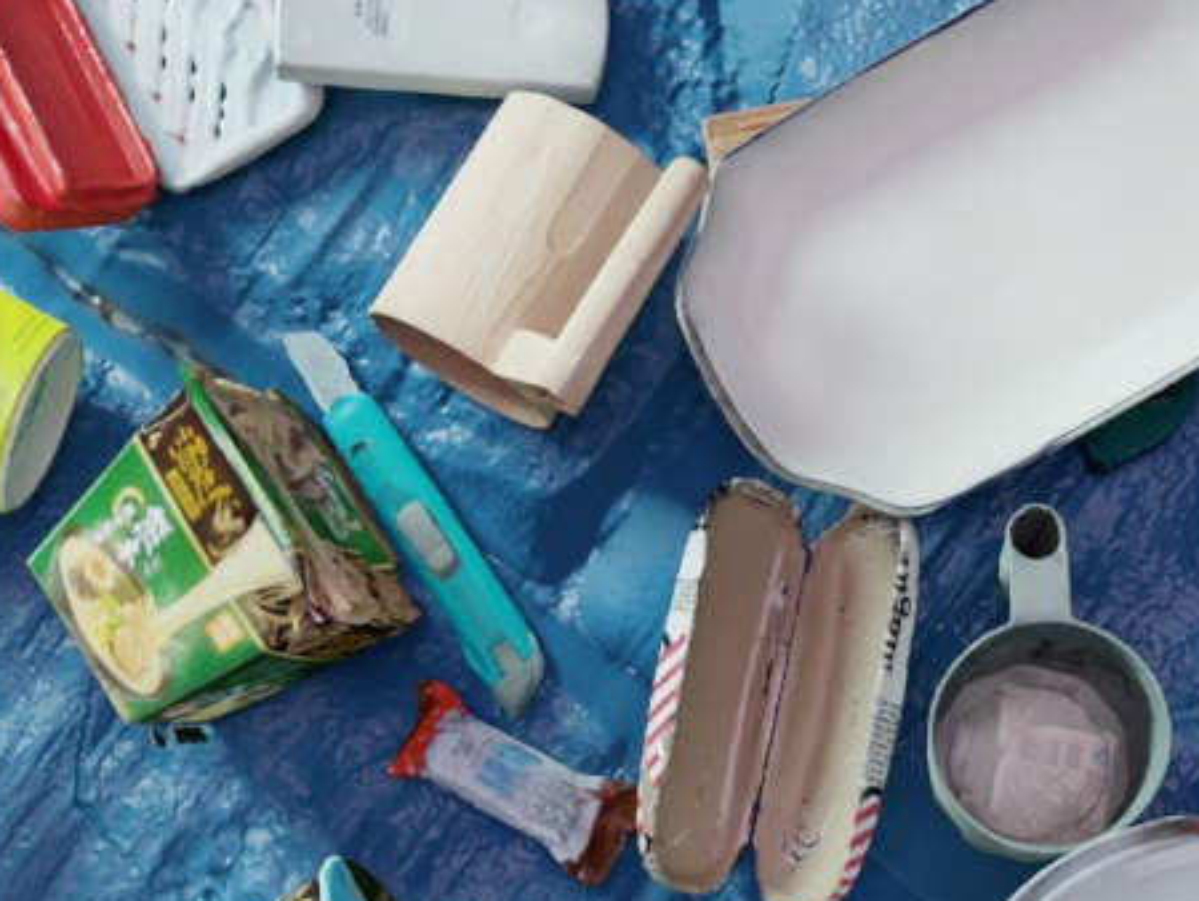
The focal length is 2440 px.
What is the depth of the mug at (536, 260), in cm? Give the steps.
Endpoints: (608, 127), (456, 388)
True span ≈ 11.7 cm
Apparent span = √((608 − 456)² + (388 − 127)²) = 302 px
Depth = focal length × true span / apparent span = 2440 × 11.7 / 302 = 94.5 cm
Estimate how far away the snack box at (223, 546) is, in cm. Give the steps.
Endpoints: (185, 369), (351, 655)
True span ≈ 12.9 cm
Apparent span = √((351 − 185)² + (655 − 369)²) = 331 px
Depth = focal length × true span / apparent span = 2440 × 12.9 / 331 = 95.1 cm
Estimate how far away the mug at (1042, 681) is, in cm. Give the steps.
Endpoints: (1040, 503), (1040, 862)
True span ≈ 13.3 cm
Apparent span = 862 − 503 = 359 px
Depth = focal length × true span / apparent span = 2440 × 13.3 / 359 = 90.4 cm
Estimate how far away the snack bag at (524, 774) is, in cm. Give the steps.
Endpoints: (413, 729), (623, 844)
True span ≈ 9.5 cm
Apparent span = √((623 − 413)² + (844 − 729)²) = 239 px
Depth = focal length × true span / apparent span = 2440 × 9.5 / 239 = 97.0 cm
